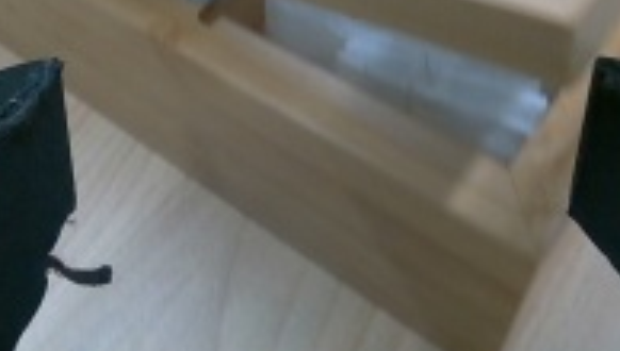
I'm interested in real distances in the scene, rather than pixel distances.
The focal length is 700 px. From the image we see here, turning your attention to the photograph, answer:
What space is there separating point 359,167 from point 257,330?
7.6cm

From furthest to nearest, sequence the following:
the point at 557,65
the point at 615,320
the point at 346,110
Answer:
the point at 615,320 > the point at 346,110 > the point at 557,65

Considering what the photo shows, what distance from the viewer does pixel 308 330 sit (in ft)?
0.610

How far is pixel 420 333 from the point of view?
18.1 cm

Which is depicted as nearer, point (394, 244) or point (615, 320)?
point (394, 244)

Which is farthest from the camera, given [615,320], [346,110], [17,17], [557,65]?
[17,17]

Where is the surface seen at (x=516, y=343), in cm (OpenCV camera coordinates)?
(5.1, 4.2, 18.0)

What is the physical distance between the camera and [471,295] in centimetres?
13.9

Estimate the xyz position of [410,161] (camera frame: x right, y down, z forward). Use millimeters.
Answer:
(17, -3, 122)

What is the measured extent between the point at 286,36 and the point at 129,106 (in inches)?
2.85

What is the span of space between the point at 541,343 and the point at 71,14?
143mm

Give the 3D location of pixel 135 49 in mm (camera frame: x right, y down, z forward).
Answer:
(-41, -29, 158)

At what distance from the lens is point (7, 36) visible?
0.769 feet

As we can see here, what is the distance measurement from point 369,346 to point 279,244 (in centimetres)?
3.8

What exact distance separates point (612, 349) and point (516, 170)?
82mm

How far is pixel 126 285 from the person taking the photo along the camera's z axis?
7.75 inches

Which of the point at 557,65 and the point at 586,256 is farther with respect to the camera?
the point at 586,256

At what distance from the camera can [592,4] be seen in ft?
0.291

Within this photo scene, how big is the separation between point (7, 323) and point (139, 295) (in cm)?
11.2

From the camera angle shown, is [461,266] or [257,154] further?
[257,154]

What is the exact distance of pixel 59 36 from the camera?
0.635 ft

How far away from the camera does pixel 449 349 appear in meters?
0.176

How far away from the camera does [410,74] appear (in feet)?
0.438
